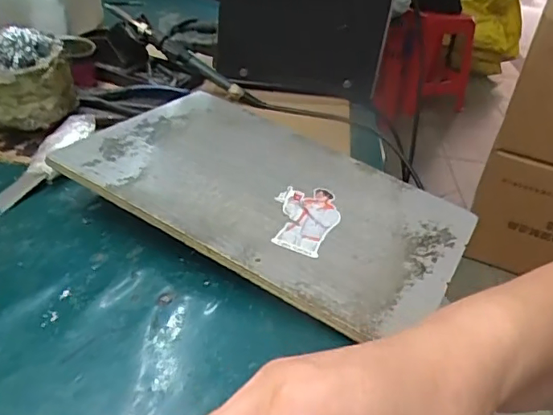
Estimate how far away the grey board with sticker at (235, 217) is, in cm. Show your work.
Edges: (76, 143), (438, 308)
Actual size ≈ 31.8 cm
Size in the image = √((438 − 76)² + (308 − 143)²) = 398 px
Focal length ≈ 530 px
Distance from the camera = focal length × actual size ÷ size in the image = 530 × 31.8 ÷ 398 = 42.3 cm
